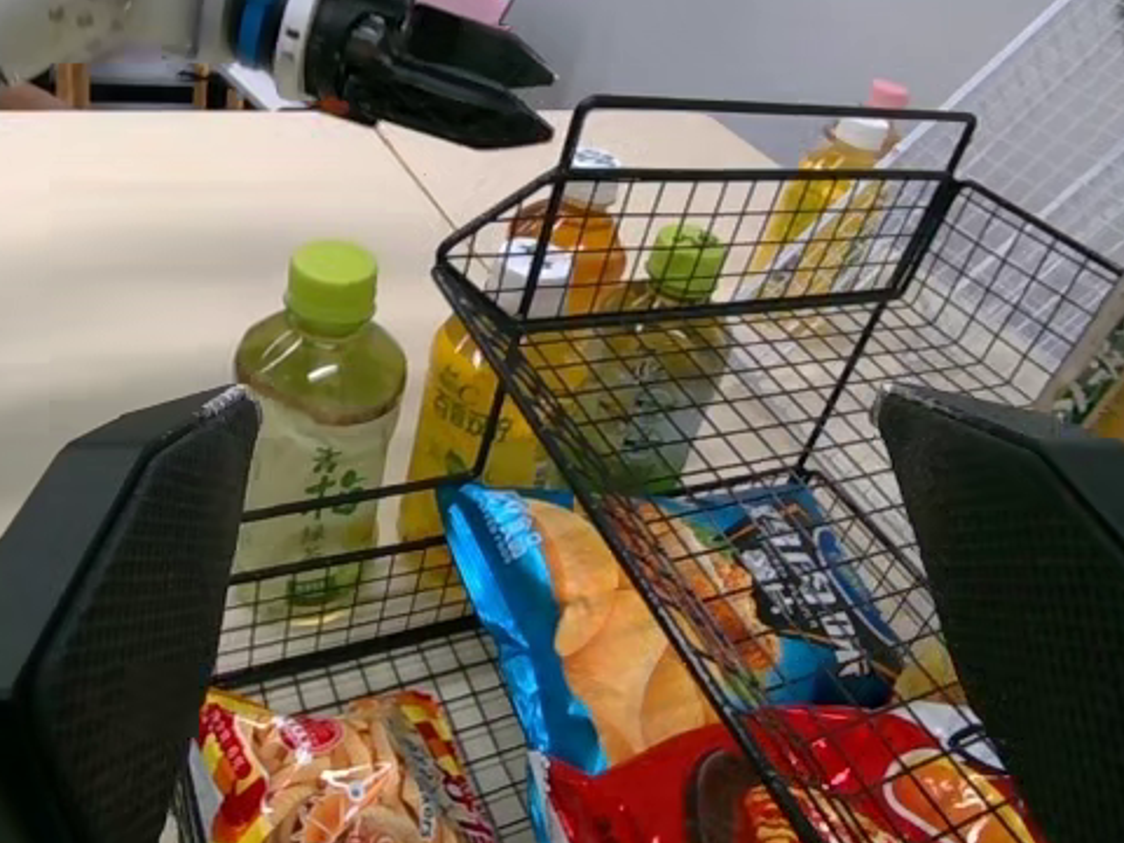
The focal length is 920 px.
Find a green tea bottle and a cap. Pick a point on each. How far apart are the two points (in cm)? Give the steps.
Green tea bottle: pixel (324, 373), depth: about 32.4 cm
Cap: pixel (689, 256), depth: about 37.3 cm
Offset in the image plane: about 14.7 cm
Depth offset = 37.3 - 32.4 = 4.9 cm
Straight-line distance = sqrt(offset in the image plane^2 + depth offset^2) = sqrt(14.7^2 + 4.9^2) = 15.5 cm
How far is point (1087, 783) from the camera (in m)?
0.069
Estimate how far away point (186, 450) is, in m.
0.079
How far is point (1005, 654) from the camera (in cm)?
7.9
